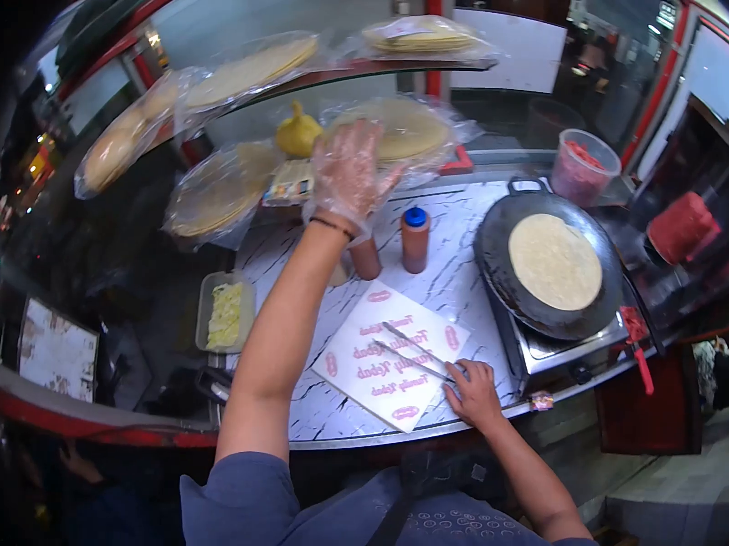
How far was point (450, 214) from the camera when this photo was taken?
2.360 feet

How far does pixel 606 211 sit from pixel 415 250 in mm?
648

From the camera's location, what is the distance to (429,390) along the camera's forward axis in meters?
0.518

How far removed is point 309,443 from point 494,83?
0.933 meters

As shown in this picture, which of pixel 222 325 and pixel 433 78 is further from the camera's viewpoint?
pixel 222 325

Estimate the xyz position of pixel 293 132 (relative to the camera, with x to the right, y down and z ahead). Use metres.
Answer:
(-0.145, -0.275, 0.487)

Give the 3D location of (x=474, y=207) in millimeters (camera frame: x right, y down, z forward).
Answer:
(304, -188, 730)

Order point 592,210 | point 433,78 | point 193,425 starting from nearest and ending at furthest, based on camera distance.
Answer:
point 193,425 → point 433,78 → point 592,210

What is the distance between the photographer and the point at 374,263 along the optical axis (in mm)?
616

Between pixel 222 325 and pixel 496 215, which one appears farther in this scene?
pixel 222 325

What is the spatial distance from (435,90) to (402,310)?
519mm

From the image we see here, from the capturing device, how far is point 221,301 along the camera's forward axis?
66.4 cm

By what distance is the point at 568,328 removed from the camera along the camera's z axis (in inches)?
15.29

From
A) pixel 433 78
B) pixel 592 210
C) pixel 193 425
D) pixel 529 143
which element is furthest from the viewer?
pixel 529 143

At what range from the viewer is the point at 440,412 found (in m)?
0.502

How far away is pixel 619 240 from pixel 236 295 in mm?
1152

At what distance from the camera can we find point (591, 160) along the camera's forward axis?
1.894 feet

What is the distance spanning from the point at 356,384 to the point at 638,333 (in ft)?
2.266

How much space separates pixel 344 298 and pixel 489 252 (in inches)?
13.38

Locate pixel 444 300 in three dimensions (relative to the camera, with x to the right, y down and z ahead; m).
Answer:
(0.180, 0.061, 0.614)

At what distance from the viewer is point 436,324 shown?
1.923 feet

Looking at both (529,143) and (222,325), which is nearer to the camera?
(222,325)

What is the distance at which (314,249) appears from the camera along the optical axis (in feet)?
1.129
